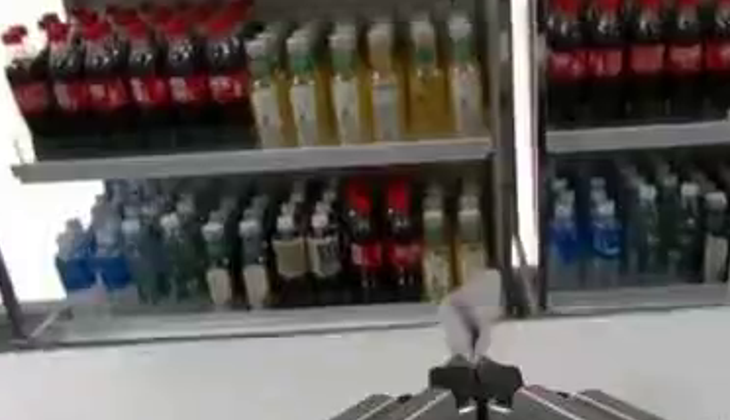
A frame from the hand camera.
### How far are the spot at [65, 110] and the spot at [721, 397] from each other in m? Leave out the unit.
1.21

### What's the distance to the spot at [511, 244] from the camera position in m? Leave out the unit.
1.16

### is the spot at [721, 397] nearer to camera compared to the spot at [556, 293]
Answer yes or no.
yes

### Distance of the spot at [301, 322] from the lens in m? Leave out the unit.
1.31

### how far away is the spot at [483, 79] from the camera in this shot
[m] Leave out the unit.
1.18

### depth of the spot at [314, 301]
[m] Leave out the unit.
1.32

